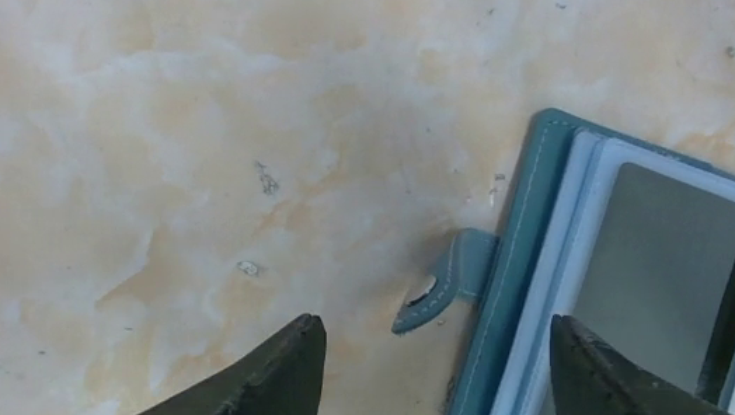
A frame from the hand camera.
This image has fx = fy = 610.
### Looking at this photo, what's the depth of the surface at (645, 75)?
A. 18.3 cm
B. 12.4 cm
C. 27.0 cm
A

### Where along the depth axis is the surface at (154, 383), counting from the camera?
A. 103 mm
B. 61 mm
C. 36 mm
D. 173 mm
D

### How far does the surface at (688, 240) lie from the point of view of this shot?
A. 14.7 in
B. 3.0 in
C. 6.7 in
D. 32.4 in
C

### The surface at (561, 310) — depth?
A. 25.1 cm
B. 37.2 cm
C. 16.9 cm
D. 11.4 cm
C

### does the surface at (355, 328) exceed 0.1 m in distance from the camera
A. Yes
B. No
A

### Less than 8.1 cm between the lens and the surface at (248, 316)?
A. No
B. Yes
A

